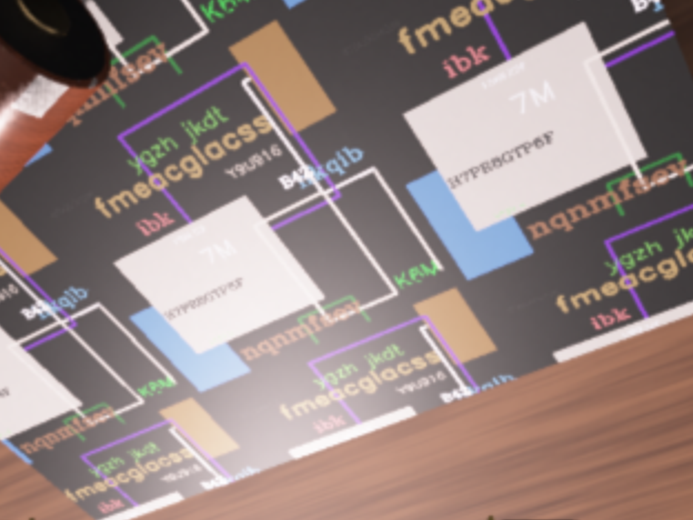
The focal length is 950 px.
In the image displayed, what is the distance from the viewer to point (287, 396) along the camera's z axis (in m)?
0.200

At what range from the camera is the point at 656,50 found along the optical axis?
5.97 inches

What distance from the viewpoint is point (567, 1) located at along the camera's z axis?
0.482 feet

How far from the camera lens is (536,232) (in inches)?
6.82

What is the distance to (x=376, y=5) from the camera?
0.147 metres

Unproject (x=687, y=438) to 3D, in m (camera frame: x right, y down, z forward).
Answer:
(0.080, 0.042, 0.231)

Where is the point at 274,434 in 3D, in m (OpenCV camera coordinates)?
(-0.016, 0.038, 0.208)

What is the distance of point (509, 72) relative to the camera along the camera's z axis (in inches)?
6.06

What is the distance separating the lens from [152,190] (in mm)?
168

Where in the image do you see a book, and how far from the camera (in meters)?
(274, 121), 0.159 meters

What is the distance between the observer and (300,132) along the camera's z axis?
0.161 m
